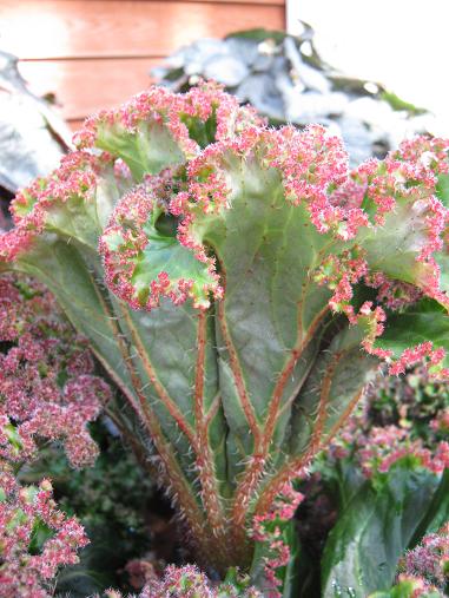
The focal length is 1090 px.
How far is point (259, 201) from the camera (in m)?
0.432
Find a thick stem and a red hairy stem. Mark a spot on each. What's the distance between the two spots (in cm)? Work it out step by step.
Thick stem: at (204, 441), depth ≈ 48.6 cm
Red hairy stem: at (157, 438), depth ≈ 49.8 cm
Difference across the image ≈ 2.2 cm
Depth difference = 49.8 − 48.6 = 1.2 cm
Total distance = √(difference across the image² + depth difference²) = √(2.2² + 1.2²) = 2.5 cm
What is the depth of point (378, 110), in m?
0.724
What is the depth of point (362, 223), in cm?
42.6
